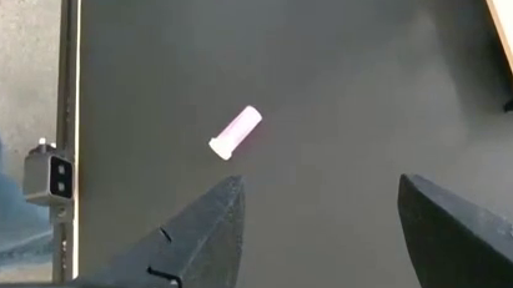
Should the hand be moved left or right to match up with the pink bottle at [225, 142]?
Left.
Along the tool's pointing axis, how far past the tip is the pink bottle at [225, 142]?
About 12.5 in.
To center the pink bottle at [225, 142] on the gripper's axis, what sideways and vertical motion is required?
Left: 3.4 in, down: 4.6 in.
